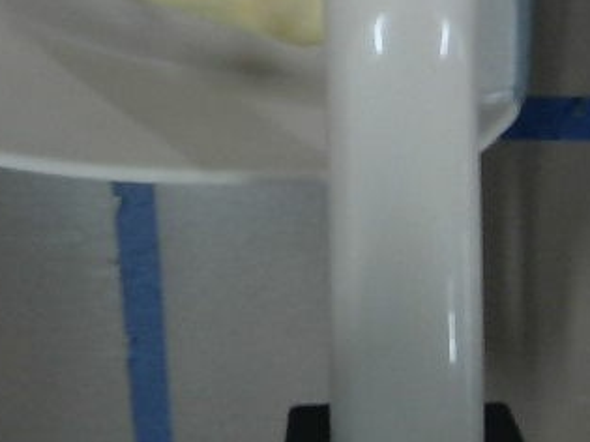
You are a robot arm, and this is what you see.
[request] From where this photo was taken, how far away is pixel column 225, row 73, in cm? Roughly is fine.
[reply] about 18 cm
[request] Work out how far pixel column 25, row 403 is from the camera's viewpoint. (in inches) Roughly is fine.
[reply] about 9 in
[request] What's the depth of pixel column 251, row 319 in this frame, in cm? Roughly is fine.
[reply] about 21 cm
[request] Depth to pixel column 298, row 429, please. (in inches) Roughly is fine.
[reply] about 6 in
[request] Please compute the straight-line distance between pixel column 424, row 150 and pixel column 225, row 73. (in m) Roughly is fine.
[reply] about 0.07 m
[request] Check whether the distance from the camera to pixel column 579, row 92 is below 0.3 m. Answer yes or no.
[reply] yes
